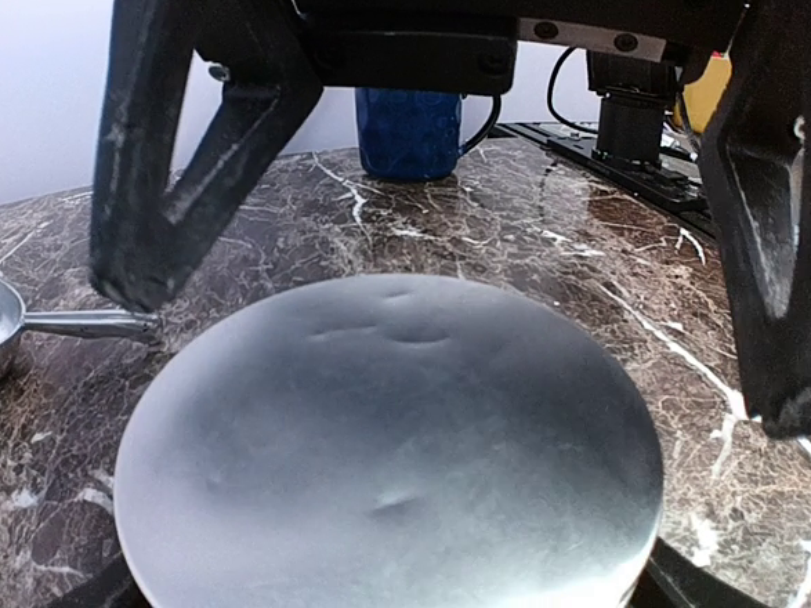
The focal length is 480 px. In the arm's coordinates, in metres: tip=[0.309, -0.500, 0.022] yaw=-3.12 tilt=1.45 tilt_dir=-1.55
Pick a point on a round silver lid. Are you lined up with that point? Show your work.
Round silver lid: pixel (402, 441)
Where the gripper would land, going straight down: (395, 529)
Offset right in the picture ≈ 0.001 m
Offset up in the picture ≈ -0.008 m, ignoring height (the point only appears above the landing spot because of the viewpoint)
Picture right, in the arm's axes = (cos(yaw), sin(yaw)) = (cos(-3.12), sin(-3.12)) = (-1.000, -0.022)
Picture up, in the arm's axes = (-sin(yaw), cos(yaw)) = (0.022, -1.000)
Move = offset right * picture right + offset up * picture up = 0.001 * (-1.000, -0.022) + (-0.008) * (0.022, -1.000) = (-0.001, 0.008) m
Goal = tip + move = (0.309, -0.500) + (-0.001, 0.008) = (0.308, -0.492) m
Distance to move = sqrt((-0.001)^2 + 0.008^2) = 0.008 m
Lined up (within 0.02 m)? 0.008 < 0.02, so yes
